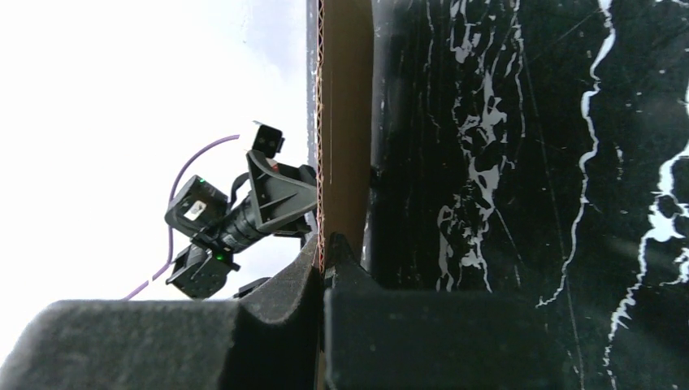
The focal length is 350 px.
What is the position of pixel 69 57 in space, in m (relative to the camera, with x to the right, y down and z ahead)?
(-0.523, -0.268, 0.661)

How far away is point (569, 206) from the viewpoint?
0.149 m

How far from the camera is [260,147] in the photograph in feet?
1.523

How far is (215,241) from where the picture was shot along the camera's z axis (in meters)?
0.474

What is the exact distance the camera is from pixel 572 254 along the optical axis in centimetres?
14.8

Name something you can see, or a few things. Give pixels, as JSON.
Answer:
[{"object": "cardboard", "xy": [341, 122]}]

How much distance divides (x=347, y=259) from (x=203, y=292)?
436mm

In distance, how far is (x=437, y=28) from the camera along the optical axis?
0.243m

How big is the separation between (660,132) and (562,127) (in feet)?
0.125

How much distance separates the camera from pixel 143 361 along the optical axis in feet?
0.098

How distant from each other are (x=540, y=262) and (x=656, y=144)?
0.070m

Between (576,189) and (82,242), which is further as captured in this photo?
(82,242)

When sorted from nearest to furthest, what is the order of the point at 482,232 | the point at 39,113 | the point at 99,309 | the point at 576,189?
1. the point at 99,309
2. the point at 576,189
3. the point at 482,232
4. the point at 39,113

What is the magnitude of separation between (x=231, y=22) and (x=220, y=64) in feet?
0.284

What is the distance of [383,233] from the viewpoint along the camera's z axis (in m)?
0.360

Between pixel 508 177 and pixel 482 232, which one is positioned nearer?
pixel 508 177

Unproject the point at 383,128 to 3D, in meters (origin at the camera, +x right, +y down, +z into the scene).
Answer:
(0.038, -0.068, 0.344)

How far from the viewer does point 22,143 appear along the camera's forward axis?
0.671 metres
